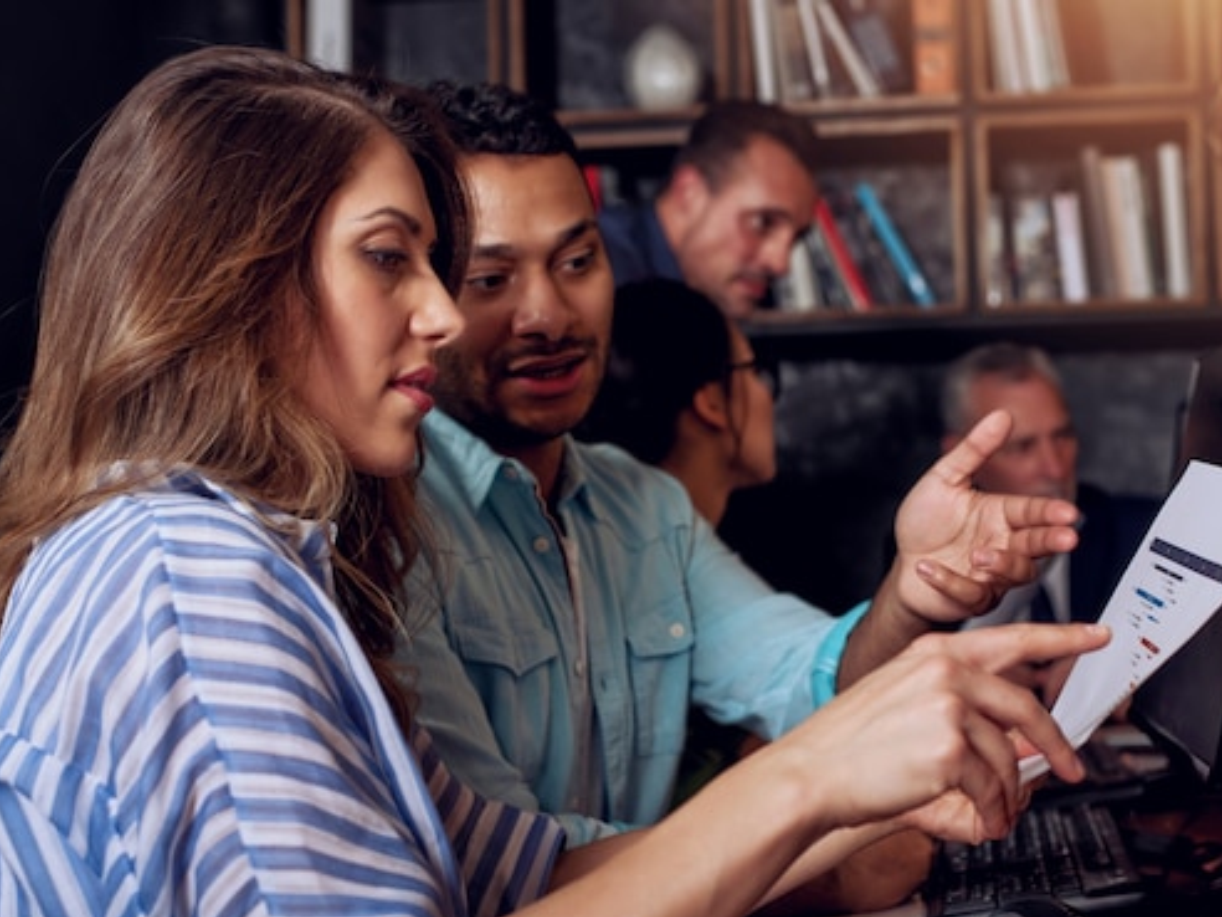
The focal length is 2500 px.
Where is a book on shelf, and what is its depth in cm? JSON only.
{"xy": [1173, 219], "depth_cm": 378.3}
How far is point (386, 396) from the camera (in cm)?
197.4
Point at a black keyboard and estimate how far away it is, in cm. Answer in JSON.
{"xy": [1034, 868], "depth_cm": 221.5}
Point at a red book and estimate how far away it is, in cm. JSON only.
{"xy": [843, 257], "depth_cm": 383.3}
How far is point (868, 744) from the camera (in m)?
1.748
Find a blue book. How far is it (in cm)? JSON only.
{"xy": [895, 244], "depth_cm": 386.3}
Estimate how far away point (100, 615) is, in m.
1.736
